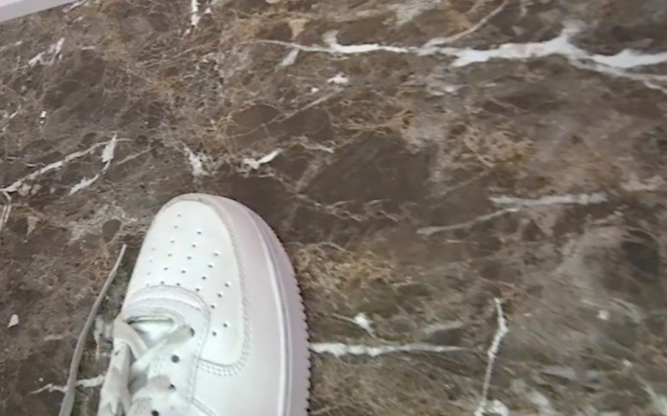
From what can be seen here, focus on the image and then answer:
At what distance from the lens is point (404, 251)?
317 millimetres

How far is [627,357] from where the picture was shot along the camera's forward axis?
0.275m

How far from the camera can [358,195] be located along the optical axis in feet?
1.103

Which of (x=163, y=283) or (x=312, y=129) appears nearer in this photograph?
(x=163, y=283)

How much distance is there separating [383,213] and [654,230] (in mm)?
117

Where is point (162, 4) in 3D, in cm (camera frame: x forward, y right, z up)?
(45.0, -14.4, 16.0)

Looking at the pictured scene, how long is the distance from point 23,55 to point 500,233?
1.470 ft

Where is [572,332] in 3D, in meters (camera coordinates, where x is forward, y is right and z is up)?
(0.283, 0.100, -0.051)

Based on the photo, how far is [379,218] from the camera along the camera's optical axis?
0.328 metres

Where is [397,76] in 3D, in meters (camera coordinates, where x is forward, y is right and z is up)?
(0.356, 0.034, 0.074)

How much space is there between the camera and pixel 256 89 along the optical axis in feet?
1.265

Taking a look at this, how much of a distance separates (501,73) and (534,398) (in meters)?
0.159

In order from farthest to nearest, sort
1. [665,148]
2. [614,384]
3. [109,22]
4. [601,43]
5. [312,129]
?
[109,22] → [312,129] → [601,43] → [665,148] → [614,384]

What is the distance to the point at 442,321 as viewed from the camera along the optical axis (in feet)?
0.984

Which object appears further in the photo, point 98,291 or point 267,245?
point 98,291

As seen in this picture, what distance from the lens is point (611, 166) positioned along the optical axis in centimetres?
30.4

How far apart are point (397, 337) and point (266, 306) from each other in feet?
0.222

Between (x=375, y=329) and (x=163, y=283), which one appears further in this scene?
(x=375, y=329)

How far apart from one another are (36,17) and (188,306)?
1.299 feet

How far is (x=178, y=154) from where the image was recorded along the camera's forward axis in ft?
1.275

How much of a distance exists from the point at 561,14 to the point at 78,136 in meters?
0.341

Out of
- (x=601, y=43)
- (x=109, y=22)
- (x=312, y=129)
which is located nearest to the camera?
(x=601, y=43)

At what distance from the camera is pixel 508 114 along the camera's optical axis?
0.327 metres
